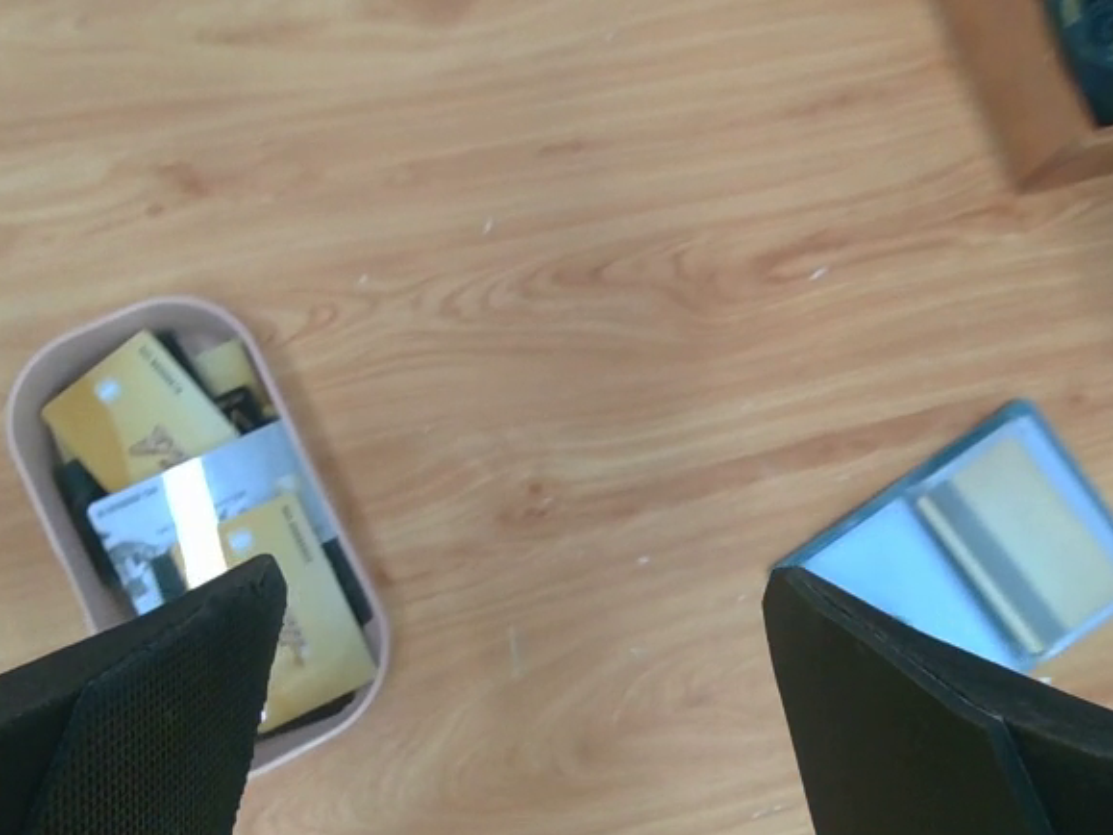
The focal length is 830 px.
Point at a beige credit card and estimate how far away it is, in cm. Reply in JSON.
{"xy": [137, 422], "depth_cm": 34.1}
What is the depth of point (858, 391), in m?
0.401
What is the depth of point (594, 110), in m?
0.418
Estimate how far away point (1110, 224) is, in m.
0.431
